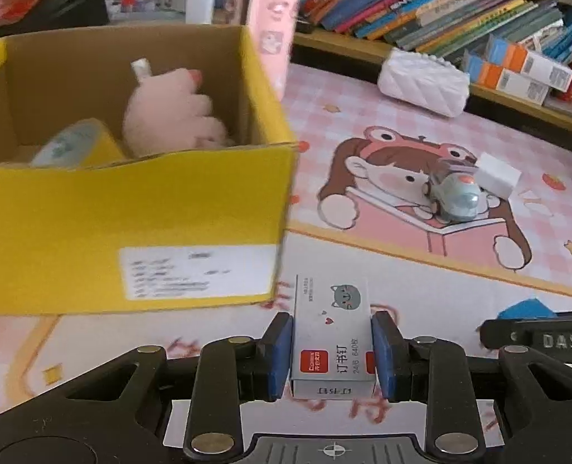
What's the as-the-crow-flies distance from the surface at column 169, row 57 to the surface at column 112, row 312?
23 cm
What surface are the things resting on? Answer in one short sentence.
They are on a flat surface with a pink and white cartoon design.
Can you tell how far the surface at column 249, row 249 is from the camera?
23 cm
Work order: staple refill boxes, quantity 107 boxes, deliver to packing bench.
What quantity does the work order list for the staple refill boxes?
107 boxes
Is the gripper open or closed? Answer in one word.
Closed
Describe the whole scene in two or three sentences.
A black gripper holds a small white and red box with a cat face drawn on it, above a surface printed with a cartoon girl. A yellow open box with a pink item inside is on the left, and a few small objects lie on the right. A row of books or similar thin items stands at the back.
